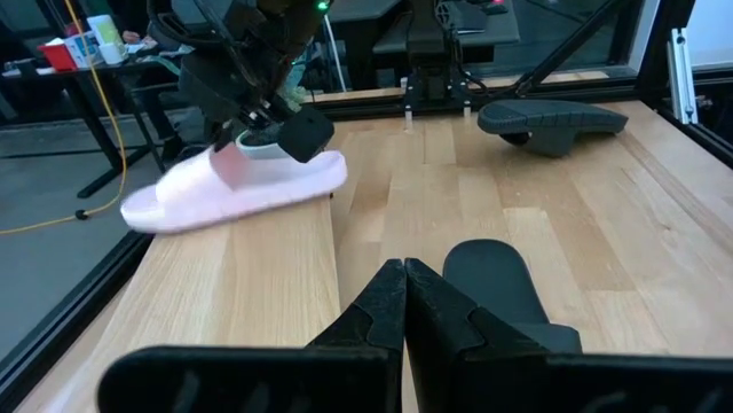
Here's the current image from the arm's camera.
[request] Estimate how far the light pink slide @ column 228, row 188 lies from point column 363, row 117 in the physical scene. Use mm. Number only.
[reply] 397
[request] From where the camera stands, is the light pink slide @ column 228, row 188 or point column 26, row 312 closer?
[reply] light pink slide @ column 228, row 188
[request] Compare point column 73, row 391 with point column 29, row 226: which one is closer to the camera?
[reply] point column 73, row 391
